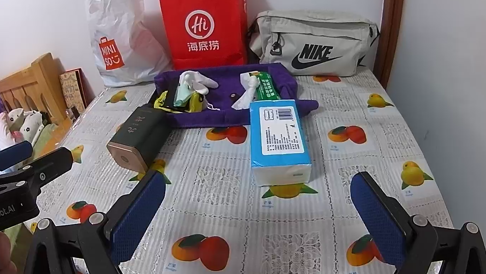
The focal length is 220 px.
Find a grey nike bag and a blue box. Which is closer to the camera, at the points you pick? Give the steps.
Grey nike bag: at (310, 42), depth ≈ 56.5 cm
Blue box: at (278, 144), depth ≈ 33.6 cm
Comparison: 33.6 < 56.5
Closer to the camera: blue box
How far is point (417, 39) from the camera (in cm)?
51.6
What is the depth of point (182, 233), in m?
0.27
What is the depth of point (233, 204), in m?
0.31
